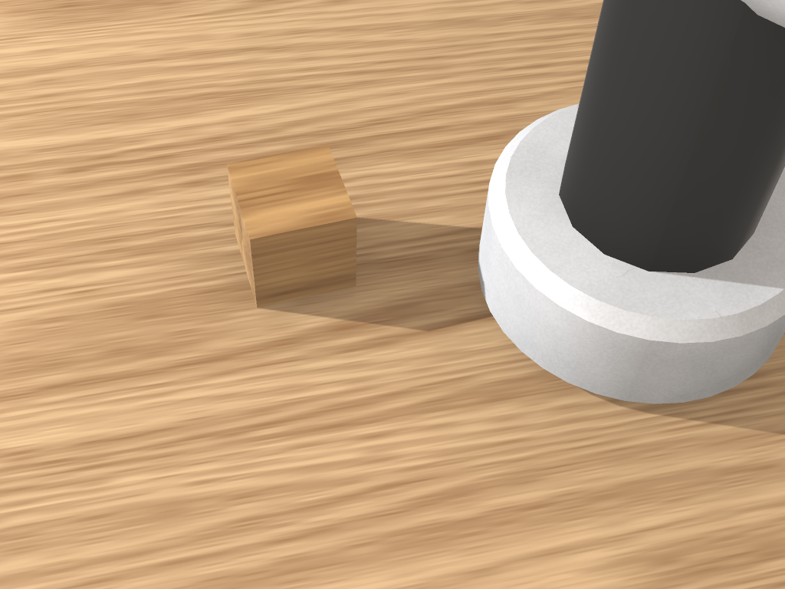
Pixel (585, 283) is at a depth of 25.4 centimeters.
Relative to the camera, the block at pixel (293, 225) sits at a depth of 27.1 centimeters.
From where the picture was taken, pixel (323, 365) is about 27.8 centimeters away.
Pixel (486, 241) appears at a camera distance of 28.0 centimeters.
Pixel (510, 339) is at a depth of 28.1 centimeters.
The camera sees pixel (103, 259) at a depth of 29.8 centimeters.
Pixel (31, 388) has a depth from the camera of 27.0 centimeters.
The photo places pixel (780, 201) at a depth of 27.4 centimeters.
